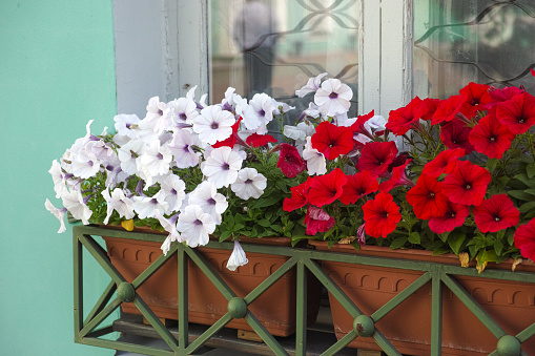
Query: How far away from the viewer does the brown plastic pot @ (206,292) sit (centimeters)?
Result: Approximately 160.3 centimeters.
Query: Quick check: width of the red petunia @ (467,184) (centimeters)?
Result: 7.1 centimeters wide.
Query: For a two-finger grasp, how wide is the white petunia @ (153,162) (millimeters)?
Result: It's about 67 millimeters across.
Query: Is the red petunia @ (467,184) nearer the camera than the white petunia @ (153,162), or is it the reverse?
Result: The red petunia is the nearer one.
